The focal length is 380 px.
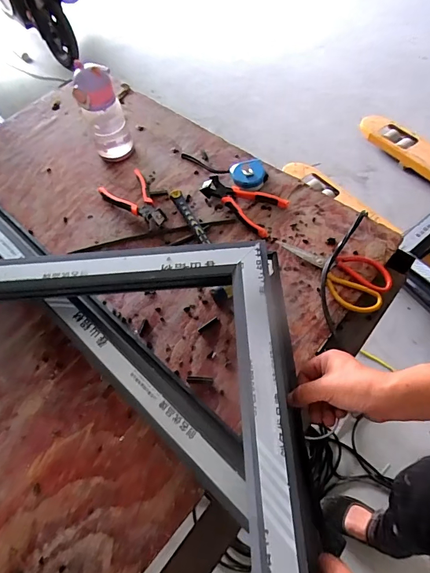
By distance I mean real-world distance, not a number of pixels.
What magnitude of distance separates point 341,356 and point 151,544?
1.091 ft

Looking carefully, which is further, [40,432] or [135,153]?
[135,153]

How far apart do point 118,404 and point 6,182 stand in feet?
1.813

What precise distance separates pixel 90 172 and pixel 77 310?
1.260 ft

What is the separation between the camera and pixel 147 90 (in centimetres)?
219.3

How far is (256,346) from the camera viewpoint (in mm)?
422

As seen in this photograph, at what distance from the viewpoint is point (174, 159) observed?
0.813 metres

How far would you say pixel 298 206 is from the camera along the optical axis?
2.396ft

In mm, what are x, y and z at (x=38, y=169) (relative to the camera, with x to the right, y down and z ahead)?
(-386, -257, 824)

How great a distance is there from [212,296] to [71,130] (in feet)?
1.863

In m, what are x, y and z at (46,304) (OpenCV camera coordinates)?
(-0.251, 0.026, 0.565)

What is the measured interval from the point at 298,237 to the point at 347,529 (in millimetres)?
856

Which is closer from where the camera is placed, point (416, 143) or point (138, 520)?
point (138, 520)

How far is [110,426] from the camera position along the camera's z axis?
549 millimetres

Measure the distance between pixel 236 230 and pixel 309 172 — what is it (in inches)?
46.85

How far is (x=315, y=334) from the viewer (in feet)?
1.932

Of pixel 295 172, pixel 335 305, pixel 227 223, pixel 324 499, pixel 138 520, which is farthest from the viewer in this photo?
pixel 295 172

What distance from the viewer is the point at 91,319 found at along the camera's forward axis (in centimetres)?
55.0

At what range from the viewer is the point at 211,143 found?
829 mm

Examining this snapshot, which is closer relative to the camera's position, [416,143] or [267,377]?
[267,377]

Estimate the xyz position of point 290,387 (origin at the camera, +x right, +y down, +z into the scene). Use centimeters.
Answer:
(9.3, 12.4, 46.6)

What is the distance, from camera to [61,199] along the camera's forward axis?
0.772 m

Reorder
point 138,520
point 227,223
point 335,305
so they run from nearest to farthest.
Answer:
point 138,520 → point 335,305 → point 227,223
